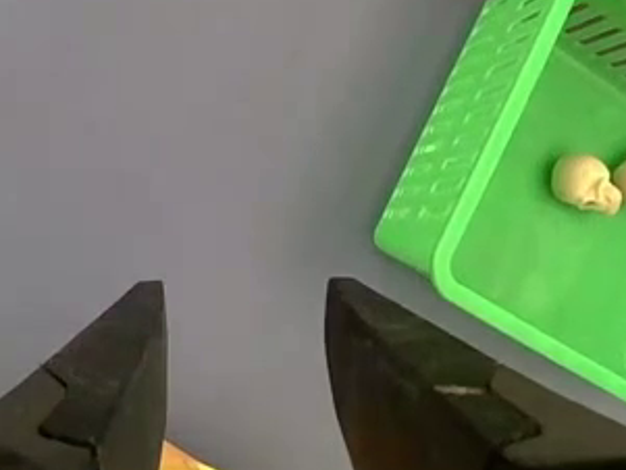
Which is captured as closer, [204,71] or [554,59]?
[204,71]

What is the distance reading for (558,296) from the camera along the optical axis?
0.245 meters

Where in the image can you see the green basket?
[496,190]

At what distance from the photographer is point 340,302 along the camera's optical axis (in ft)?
0.331

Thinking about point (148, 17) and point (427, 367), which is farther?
point (148, 17)

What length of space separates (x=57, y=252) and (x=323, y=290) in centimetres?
8.0

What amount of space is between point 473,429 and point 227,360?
0.454ft

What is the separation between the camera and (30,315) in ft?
0.571

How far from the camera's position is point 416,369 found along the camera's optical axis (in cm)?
7.9

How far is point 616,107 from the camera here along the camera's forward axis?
0.249 metres

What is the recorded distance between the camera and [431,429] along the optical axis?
76 mm

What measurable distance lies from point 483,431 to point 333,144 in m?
0.149

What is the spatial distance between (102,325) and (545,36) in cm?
12.8

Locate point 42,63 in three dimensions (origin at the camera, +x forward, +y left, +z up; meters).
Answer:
(0.171, 0.072, 0.046)

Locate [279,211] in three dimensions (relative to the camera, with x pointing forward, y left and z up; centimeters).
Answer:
(20.3, 1.0, 0.7)

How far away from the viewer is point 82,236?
179 mm

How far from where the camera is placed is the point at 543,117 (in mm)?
237

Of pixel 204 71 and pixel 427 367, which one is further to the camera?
pixel 204 71
